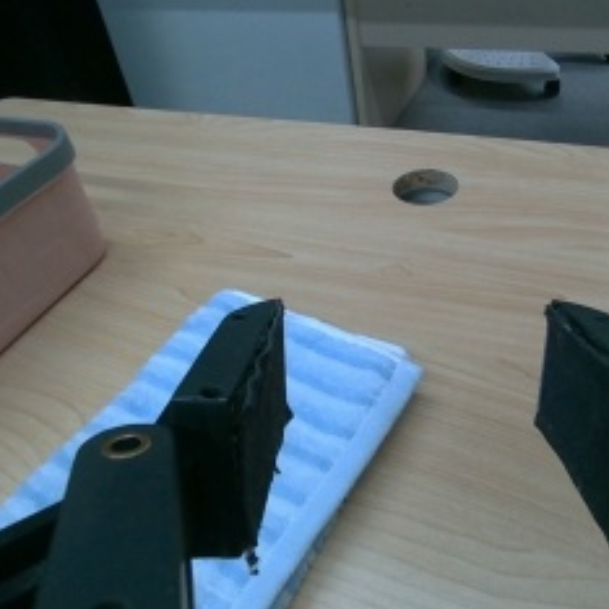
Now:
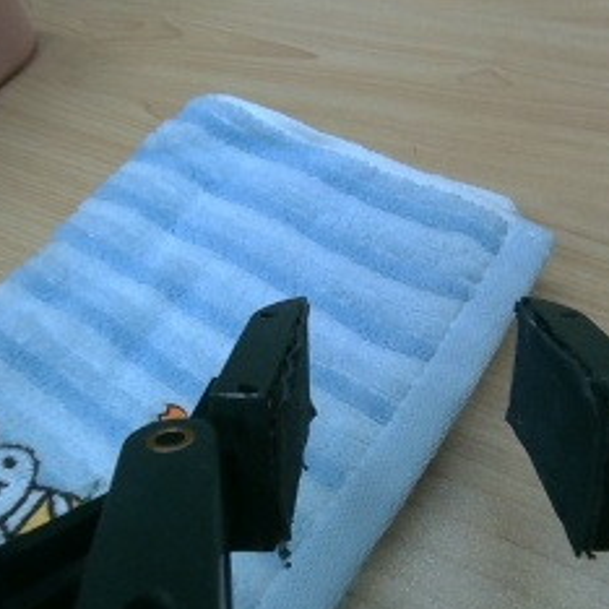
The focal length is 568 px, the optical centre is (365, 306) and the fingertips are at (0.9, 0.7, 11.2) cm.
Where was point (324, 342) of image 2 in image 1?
[294, 430]
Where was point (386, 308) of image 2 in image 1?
[329, 412]
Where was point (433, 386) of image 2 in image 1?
[354, 451]
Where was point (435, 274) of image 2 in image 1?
[356, 392]
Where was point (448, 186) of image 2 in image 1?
[366, 343]
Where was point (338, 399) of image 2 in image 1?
[302, 460]
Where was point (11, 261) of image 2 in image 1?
[104, 394]
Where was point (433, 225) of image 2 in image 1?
[355, 365]
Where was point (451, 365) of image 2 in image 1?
[363, 440]
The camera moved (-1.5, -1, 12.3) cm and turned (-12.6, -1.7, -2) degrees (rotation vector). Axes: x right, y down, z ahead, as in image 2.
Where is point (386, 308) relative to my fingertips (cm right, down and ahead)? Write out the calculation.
Match in image 1: (329, 412)
Lens distortion: small
With the camera's turn undone = (329, 412) rotated by (12.6, 1.7, 2) degrees = (345, 285)
Disparity in x = 345 - 386 = -41 px
Pixels from centre = 345 - 365 = -20 px
Depth = (focal length * move right - pixels from centre * move ahead) / disparity = (568 * (-1.5) - (-20) * 12.3) / (-41) = (-852 - (-246)) / (-41) = -606 / (-41) = 14.8 cm
Right of the camera = (x - centre x) * depth / focal length = (386 - 365) * 14.8 / 568 = 0.5 cm
Down from the camera = (y - centre y) * depth / focal length = (308 - 306) * 14.8 / 568 = 0.1 cm
From the fingertips = (right, down, depth) - fingertips = (0.5, 0.1, 14.8) - (0.9, 0.7, 11.2) = (-0.4, -0.6, 3.6) cm
Would the fingertips close on that exact spot? no
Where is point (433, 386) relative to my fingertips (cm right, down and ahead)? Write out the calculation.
Match in image 1: (354, 451)
Lens distortion: small
With the camera's turn undone = (354, 451) rotated by (12.6, 1.7, 2) degrees = (368, 323)
Disparity in x = 368 - 433 = -65 px
Pixels from centre = 368 - 365 = 3 px
Depth = (focal length * move right - pixels from centre * move ahead) / disparity = (568 * (-1.5) - 3 * 12.3) / (-65) = (-852 - 36.9) / (-65) = -888.9 / (-65) = 13.7 cm
Right of the camera = (x - centre x) * depth / focal length = (433 - 365) * 13.7 / 568 = 1.6 cm
Down from the camera = (y - centre y) * depth / focal length = (386 - 306) * 13.7 / 568 = 1.9 cm
From the fingertips = (right, down, depth) - fingertips = (1.6, 1.9, 13.7) - (0.9, 0.7, 11.2) = (0.7, 1.2, 2.5) cm
Would the fingertips close on that exact spot? no
